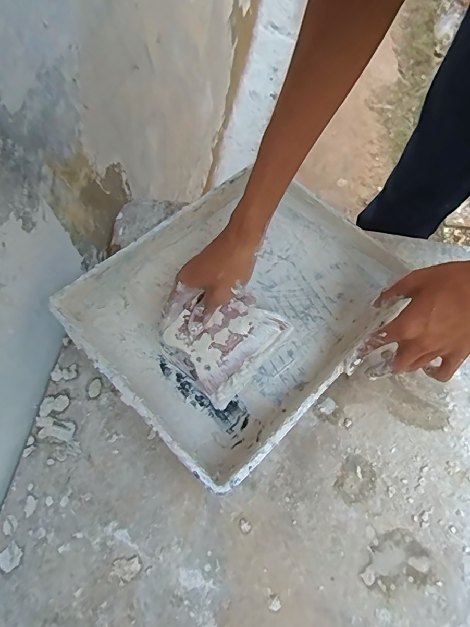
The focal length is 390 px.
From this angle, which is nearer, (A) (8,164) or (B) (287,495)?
(A) (8,164)

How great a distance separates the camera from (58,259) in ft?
1.606

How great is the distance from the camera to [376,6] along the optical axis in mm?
316

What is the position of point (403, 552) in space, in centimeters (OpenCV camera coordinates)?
(17.3, 24.6, 40.2)

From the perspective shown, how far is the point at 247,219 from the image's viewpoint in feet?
1.213

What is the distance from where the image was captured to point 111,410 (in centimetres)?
46.3

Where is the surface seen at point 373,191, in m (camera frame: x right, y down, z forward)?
(0.449, -0.395, 1.262)

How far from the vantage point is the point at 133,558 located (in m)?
0.400

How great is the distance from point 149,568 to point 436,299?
14.97 inches

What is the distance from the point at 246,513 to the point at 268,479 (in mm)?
41

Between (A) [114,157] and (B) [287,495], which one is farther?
(A) [114,157]

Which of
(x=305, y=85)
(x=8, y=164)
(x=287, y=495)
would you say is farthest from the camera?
(x=287, y=495)

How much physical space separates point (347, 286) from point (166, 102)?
53.5 centimetres

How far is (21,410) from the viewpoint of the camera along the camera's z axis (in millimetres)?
452

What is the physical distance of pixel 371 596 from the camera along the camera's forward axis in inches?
15.25

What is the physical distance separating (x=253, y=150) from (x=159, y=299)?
3.362 feet

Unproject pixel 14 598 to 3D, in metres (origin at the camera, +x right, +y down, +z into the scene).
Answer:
(-0.219, 0.283, 0.388)

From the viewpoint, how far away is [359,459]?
439 mm

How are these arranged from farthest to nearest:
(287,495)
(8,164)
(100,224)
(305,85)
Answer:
1. (100,224)
2. (287,495)
3. (8,164)
4. (305,85)

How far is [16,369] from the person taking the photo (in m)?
0.437

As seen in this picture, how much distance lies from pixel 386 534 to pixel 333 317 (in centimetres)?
24.1

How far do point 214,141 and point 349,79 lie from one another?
0.888 meters

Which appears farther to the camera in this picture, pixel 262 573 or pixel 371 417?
pixel 371 417
